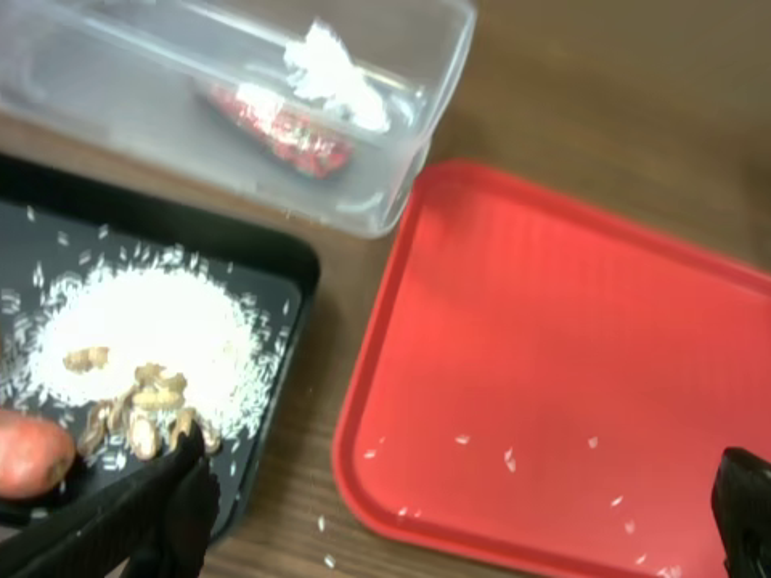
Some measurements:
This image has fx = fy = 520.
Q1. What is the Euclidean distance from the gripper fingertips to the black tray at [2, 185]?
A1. 36.6 centimeters

